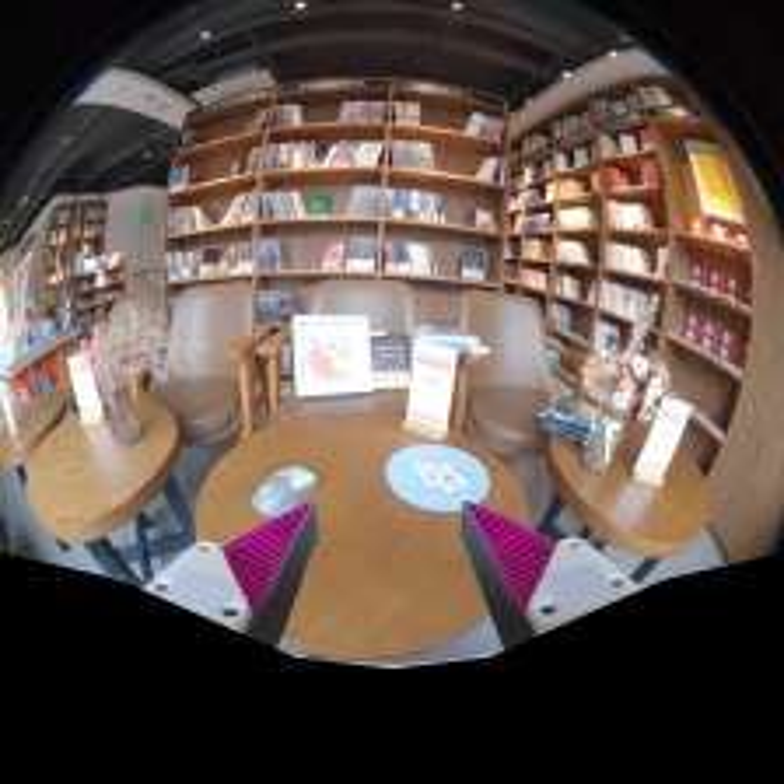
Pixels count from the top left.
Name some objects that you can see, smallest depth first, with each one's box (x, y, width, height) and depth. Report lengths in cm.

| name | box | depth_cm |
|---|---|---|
| computer mouse | [252, 466, 66, 52] | 47.0 |
| light blue mouse pad | [385, 444, 105, 67] | 56.8 |
| glass vase | [581, 410, 49, 62] | 57.1 |
| white sign stand | [402, 340, 56, 101] | 68.4 |
| brown leather chair | [144, 280, 126, 164] | 107.6 |
| white framed picture | [294, 315, 80, 81] | 109.0 |
| book | [371, 336, 39, 52] | 119.4 |
| brown leather chair | [256, 280, 227, 150] | 124.8 |
| brown leather chair | [462, 290, 91, 165] | 130.9 |
| book | [168, 164, 21, 28] | 140.1 |
| book | [308, 196, 24, 21] | 188.4 |
| book | [462, 248, 24, 32] | 206.0 |
| book | [322, 242, 24, 28] | 207.9 |

